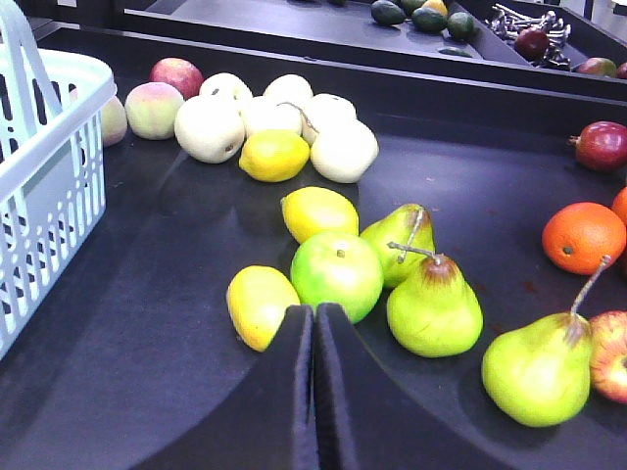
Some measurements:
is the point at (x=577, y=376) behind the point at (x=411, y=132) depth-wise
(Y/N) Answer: N
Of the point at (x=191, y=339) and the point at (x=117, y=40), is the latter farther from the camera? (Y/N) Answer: Y
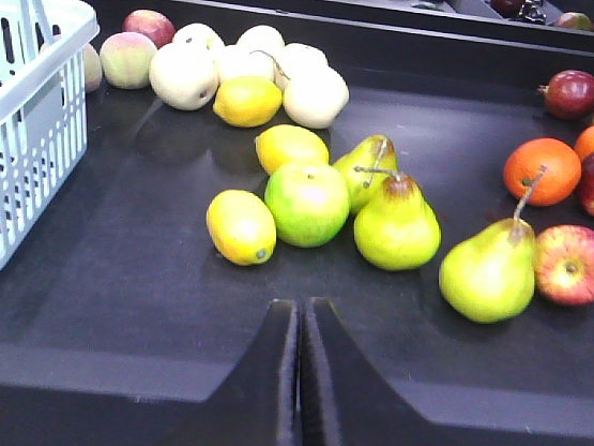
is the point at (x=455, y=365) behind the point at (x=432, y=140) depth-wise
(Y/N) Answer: N
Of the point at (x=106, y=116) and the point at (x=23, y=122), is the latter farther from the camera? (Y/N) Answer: N
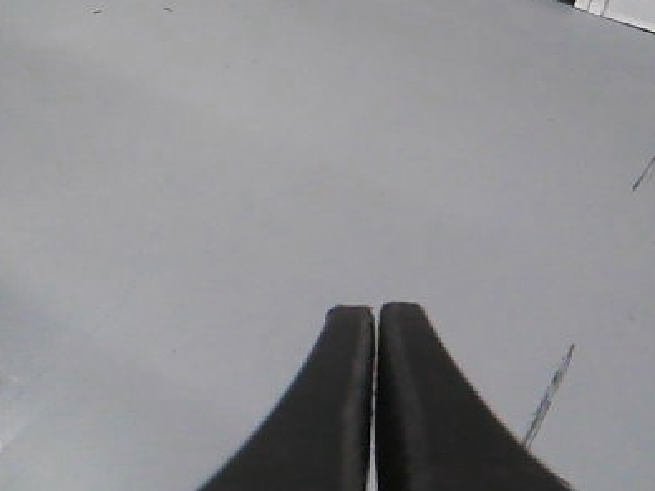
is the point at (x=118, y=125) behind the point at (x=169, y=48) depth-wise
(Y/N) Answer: N
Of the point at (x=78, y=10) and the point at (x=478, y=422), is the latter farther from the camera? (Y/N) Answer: N
